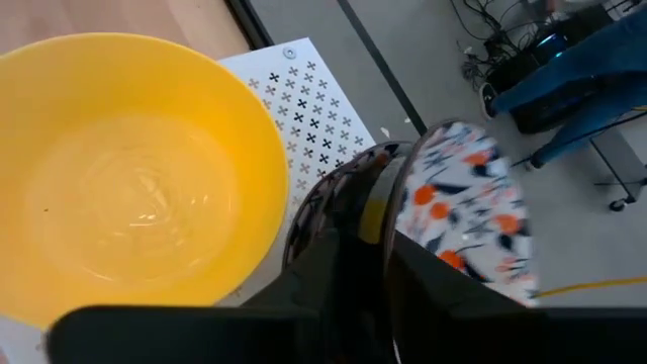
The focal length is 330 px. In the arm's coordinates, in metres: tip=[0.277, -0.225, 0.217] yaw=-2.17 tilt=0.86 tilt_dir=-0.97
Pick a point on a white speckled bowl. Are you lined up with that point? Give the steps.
White speckled bowl: at (465, 202)
Spot straight below the gripper: (356, 240)
Offset right in the picture ≈ 0.072 m
Offset up in the picture ≈ 0.032 m
Picture right, in the arm's axes = (cos(yaw), sin(yaw)) = (cos(-2.17), sin(-2.17)) = (-0.564, -0.826)
Picture up, in the arm's axes = (-sin(yaw), cos(yaw)) = (0.826, -0.564)
Move = offset right × picture right + offset up × picture up = 0.072 × (-0.564, -0.826) + 0.032 × (0.826, -0.564) = (-0.014, -0.078) m
Target = tip + move = (0.277, -0.225) + (-0.014, -0.078) = (0.263, -0.303) m
Distance to move = √((-0.014)² + (-0.078)²) = 0.079 m
Lined up (within 0.02 m)? 0.079 ≥ 0.02, so no
